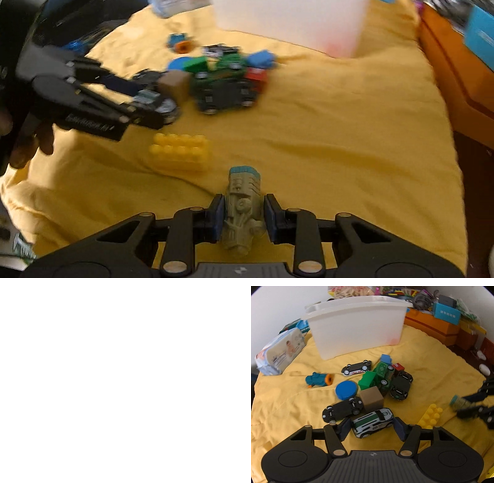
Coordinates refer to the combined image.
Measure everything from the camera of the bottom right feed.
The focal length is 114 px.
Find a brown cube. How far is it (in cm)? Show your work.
Location: (372, 399)
Edge pixels: (362, 403), (381, 395)
Apparent size = sqrt((381 - 362)**2 + (403 - 395)**2) = 21 px
Physical size ~ 3.0 cm
Distance from the camera = focal length * physical size / apparent size = 114 * 3.0 / 21 = 16.3 cm
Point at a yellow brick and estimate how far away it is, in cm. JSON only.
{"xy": [432, 414], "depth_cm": 14.7}
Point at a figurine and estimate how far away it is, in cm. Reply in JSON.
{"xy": [458, 402], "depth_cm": 15.3}
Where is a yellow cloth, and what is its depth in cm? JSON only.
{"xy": [417, 370], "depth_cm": 23.3}
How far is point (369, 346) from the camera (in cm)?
29.5
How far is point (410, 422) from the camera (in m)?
0.16
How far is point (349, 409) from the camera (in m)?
0.17
